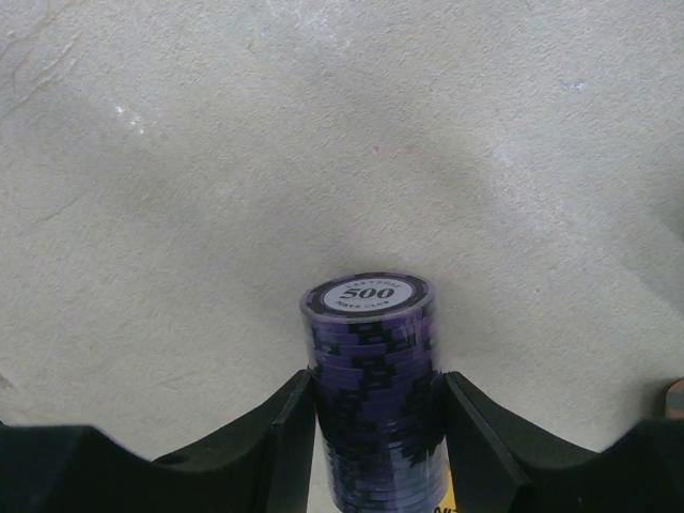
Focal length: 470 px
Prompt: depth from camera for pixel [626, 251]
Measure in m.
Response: 0.141 metres

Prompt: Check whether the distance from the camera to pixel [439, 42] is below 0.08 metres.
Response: Nope

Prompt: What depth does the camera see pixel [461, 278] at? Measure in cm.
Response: 15.3 centimetres

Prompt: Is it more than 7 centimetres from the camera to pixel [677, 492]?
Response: Nope

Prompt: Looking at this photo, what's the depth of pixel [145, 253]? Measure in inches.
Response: 6.6 inches

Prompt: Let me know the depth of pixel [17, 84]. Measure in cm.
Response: 15.8 centimetres

